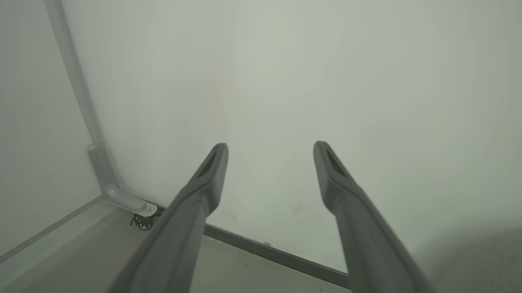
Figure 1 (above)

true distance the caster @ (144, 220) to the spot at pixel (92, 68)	0.441m.
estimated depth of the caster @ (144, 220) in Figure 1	0.637m.
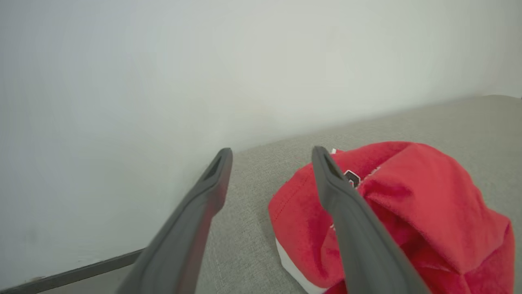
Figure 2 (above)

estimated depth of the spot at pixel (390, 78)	0.418m.
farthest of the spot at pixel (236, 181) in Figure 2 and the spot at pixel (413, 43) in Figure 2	The spot at pixel (413, 43) in Figure 2.
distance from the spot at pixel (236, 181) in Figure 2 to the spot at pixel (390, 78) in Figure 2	0.401m.
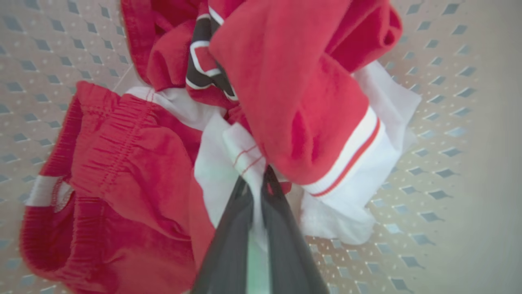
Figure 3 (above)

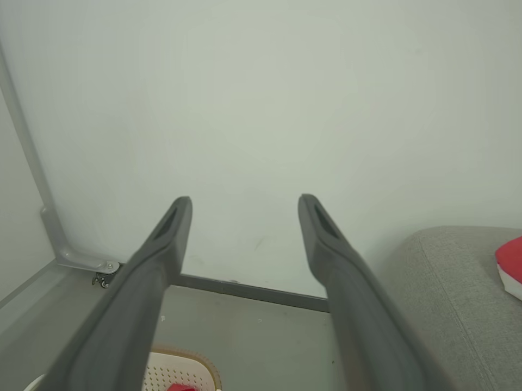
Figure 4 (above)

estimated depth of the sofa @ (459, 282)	0.368m.
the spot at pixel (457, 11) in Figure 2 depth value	0.360m.
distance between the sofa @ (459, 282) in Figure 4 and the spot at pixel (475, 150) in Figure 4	0.238m.
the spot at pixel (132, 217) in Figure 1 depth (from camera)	0.701m.
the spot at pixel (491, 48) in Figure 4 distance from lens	0.407m.
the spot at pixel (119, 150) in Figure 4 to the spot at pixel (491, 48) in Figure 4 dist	0.701m.
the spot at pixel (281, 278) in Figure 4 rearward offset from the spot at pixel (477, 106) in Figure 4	0.254m.
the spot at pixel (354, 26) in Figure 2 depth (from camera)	0.306m.
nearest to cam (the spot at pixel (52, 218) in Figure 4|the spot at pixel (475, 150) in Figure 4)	The spot at pixel (475, 150) in Figure 4.
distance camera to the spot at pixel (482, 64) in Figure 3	0.093m.
